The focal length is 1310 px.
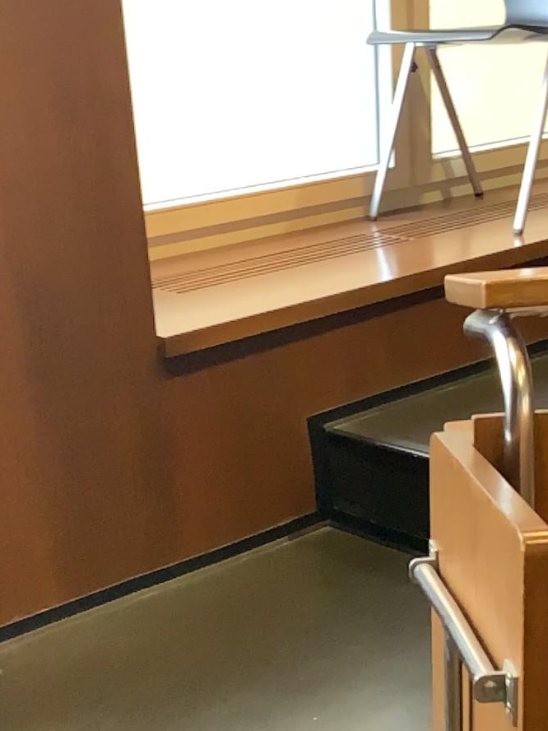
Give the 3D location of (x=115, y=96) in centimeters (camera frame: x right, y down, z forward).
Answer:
(-26, -45, 226)

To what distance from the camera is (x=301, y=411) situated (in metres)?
2.67

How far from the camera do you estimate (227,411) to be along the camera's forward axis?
254cm

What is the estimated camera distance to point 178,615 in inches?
92.8

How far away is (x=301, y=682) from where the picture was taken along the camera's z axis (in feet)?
6.84

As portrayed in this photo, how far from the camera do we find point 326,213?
11.4 ft

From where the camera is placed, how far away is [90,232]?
2.27 metres

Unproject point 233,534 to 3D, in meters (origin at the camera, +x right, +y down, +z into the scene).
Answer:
(-0.08, 0.34, 2.60)

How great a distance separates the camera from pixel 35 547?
7.50 feet

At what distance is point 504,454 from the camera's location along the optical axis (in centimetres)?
108

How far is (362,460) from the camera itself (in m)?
2.57

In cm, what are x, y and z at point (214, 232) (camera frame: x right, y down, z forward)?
(-14, -32, 323)
